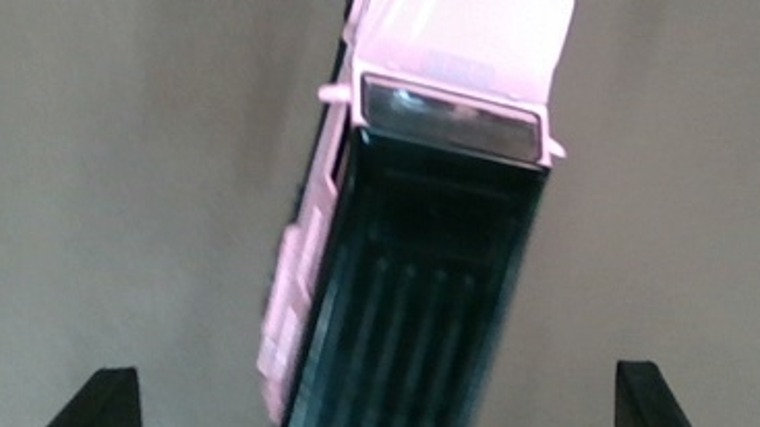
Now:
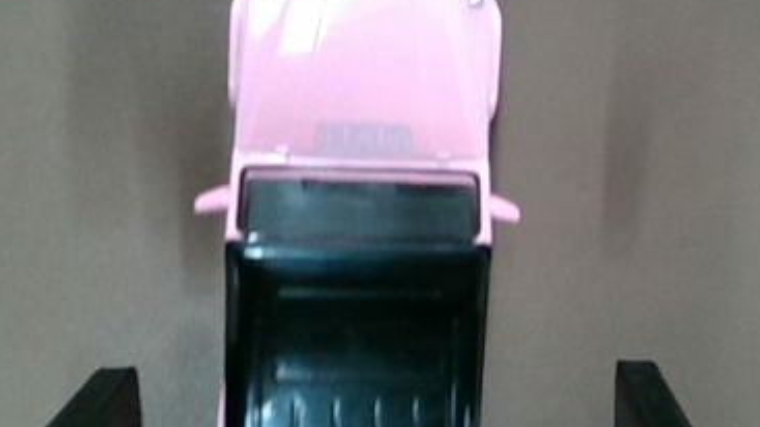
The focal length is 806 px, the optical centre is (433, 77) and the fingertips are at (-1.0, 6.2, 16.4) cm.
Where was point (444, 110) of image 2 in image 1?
[522, 62]
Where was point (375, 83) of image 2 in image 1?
[475, 29]
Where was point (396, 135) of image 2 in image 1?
[483, 72]
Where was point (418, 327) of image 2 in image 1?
[485, 218]
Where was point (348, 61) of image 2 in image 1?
[458, 7]
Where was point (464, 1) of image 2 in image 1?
out of view
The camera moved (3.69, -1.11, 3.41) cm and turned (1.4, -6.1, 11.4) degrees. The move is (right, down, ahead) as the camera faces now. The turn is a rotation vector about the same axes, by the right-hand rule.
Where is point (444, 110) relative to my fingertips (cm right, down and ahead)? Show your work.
Same point in image 1: (522, 62)
Lens distortion: small
With the camera's turn undone = (522, 62) rotated by (-1.4, 6.1, -11.4) degrees = (607, 55)
Disparity in x = 607 − 444 = 163 px
Pixels from centre = 607 − 433 = 174 px
Depth = (focal length × move right − pixels from centre × move ahead) ÷ disparity = (806 × 3.69 − 174 × 3.41) ÷ 163 = (2974.14 − 593.34) ÷ 163 = 2380.8 ÷ 163 = 14.6 cm
Right of the camera = (x − centre x) × depth ÷ focal length = (444 − 433) × 14.6 ÷ 806 = 0.2 cm
Down from the camera = (y − centre y) × depth ÷ focal length = (110 − 77) × 14.6 ÷ 806 = 0.6 cm
Offset = (right, down, depth) − fingertips = (0.2, 0.6, 14.6) − (-1.0, 6.2, 16.4) = (1.2, -5.6, -1.8) cm
Between the fingers? no
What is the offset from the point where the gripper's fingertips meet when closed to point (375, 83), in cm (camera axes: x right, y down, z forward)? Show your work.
Same point in image 1: (475, 29)
Lens distortion: small
With the camera's turn undone = (475, 29) rotated by (-1.4, 6.1, -11.4) degrees = (553, 32)
Disparity in x = 553 − 375 = 178 px
Pixels from centre = 553 − 433 = 120 px
Depth = (focal length × move right − pixels from centre × move ahead) ÷ disparity = (806 × 3.69 − 120 × 3.41) ÷ 178 = (2974.14 − 409.2) ÷ 178 = 2564.94 ÷ 178 = 14.4 cm
Right of the camera = (x − centre x) × depth ÷ focal length = (375 − 433) × 14.4 ÷ 806 = -1.0 cm
Down from the camera = (y − centre y) × depth ÷ focal length = (83 − 77) × 14.4 ÷ 806 = 0.1 cm
Offset = (right, down, depth) − fingertips = (-1.0, 0.1, 14.4) − (-1.0, 6.2, 16.4) = (0.0, -6.1, -2.0) cm
Between the fingers? no
